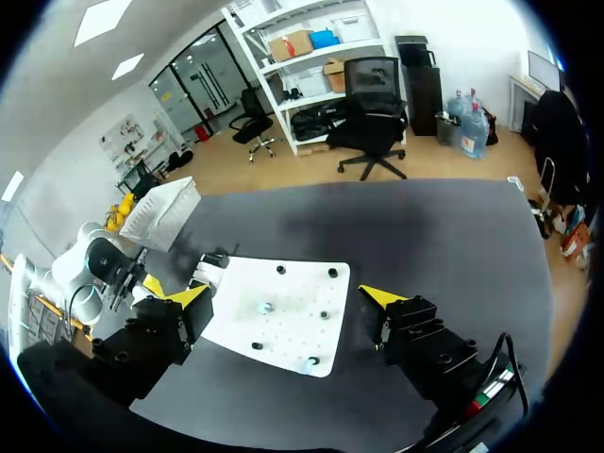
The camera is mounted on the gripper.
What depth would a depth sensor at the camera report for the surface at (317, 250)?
Roughly 1.0 feet.
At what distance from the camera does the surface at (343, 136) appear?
The surface at (343, 136) sits about 4.0 feet away.
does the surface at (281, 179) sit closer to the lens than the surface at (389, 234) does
no
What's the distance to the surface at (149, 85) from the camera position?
I'd estimate 10.3 feet.
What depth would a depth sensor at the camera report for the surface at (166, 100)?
It's roughly 11.5 feet from the lens.
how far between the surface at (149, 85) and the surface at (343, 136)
Roughly 16.8 feet.
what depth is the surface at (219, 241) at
Depth: 1.4 feet.
